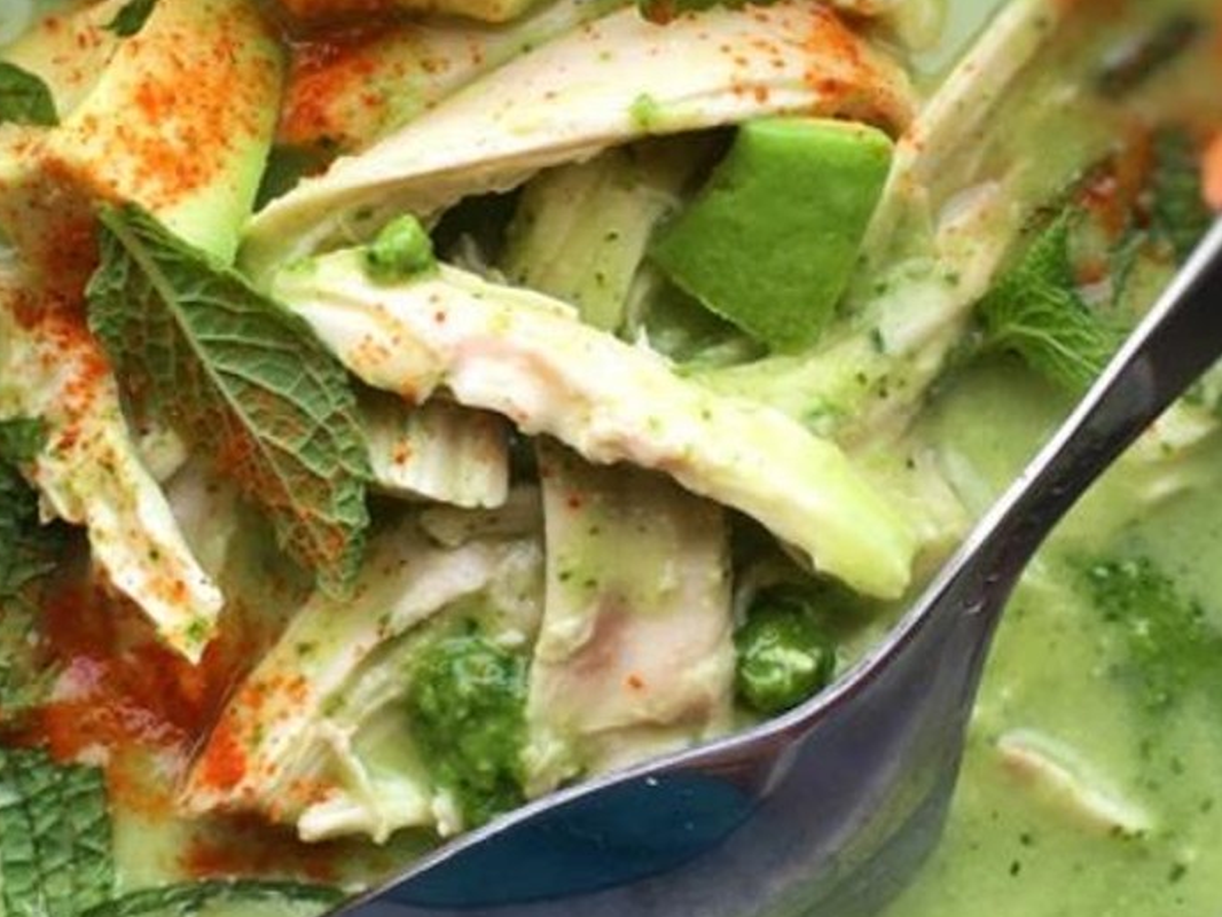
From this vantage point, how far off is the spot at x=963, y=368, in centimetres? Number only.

31.1

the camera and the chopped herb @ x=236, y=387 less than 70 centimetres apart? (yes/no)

Yes.

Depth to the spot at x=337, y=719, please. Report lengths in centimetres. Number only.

30.9

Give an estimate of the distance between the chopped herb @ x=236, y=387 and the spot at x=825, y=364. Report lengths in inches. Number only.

1.7

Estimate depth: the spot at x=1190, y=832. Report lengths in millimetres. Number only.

328

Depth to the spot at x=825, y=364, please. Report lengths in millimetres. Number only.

307

